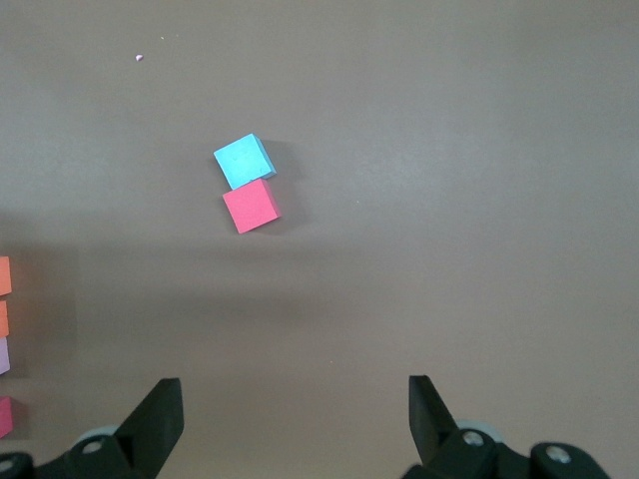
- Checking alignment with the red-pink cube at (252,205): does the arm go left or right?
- Left.
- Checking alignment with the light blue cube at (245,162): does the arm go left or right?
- Left.
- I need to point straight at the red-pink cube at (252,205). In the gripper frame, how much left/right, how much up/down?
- 8.3 centimeters to the left / 6.6 centimeters up.
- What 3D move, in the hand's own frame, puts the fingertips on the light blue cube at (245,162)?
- 9.1 centimeters to the left / 12.5 centimeters up / 38.6 centimeters forward.
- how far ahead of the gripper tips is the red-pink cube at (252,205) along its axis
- About 38.5 centimeters.
